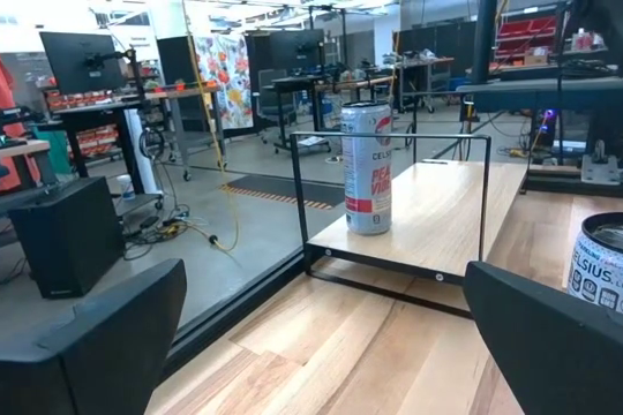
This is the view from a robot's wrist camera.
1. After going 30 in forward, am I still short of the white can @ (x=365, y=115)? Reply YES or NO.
NO
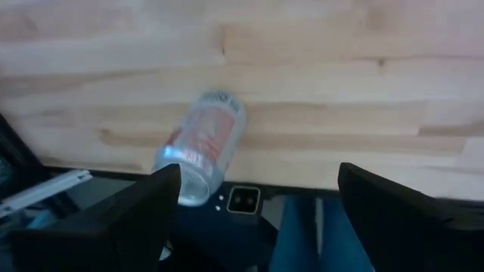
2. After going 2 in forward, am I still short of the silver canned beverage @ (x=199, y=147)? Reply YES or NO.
YES
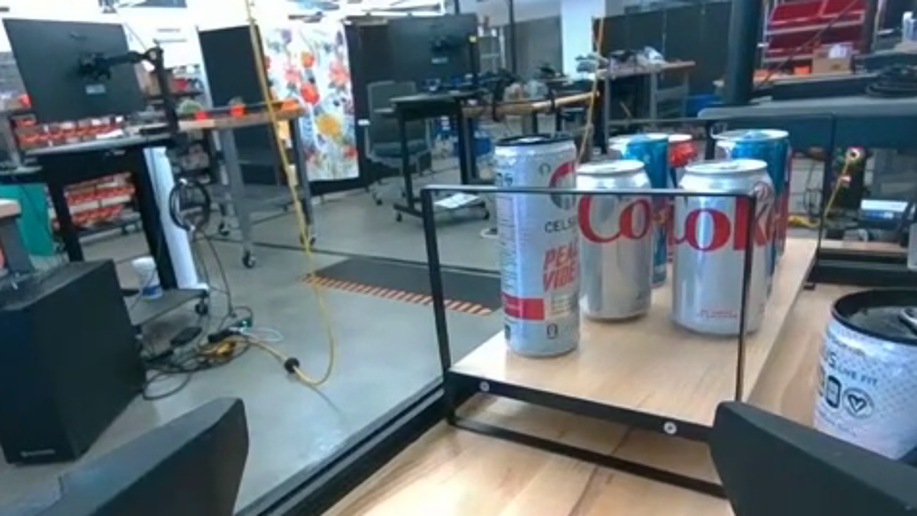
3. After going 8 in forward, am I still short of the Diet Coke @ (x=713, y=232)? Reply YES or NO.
YES
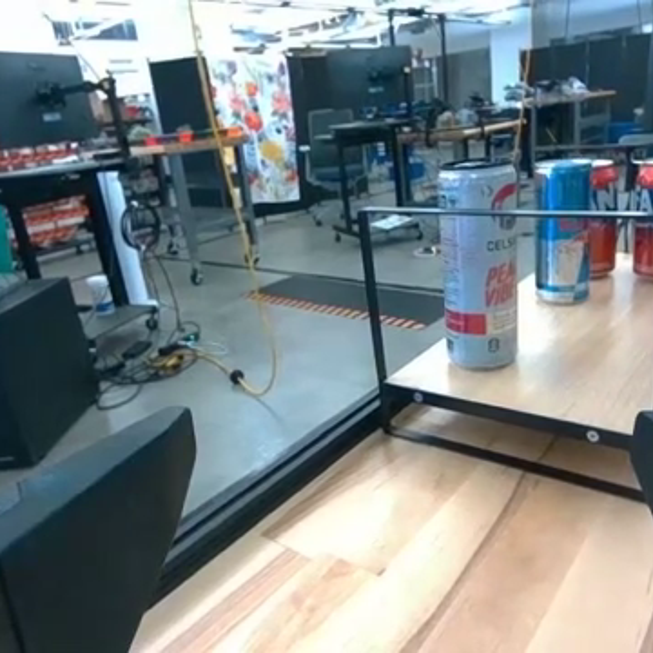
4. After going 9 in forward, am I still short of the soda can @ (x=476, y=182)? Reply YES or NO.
YES
